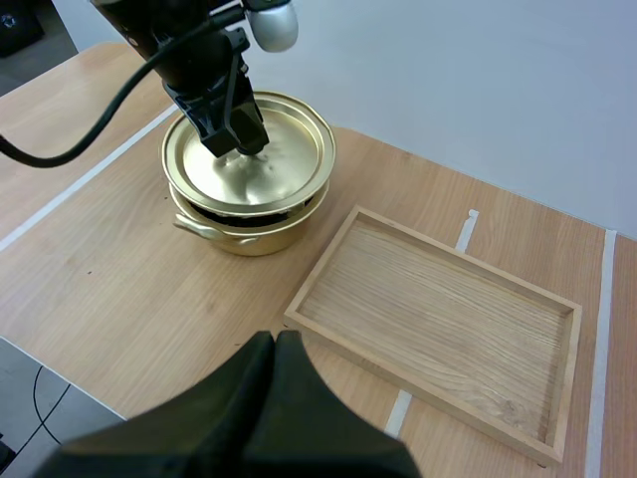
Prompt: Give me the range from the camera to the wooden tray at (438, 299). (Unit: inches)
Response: 15.8in.

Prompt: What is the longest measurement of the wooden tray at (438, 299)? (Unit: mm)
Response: 259mm.

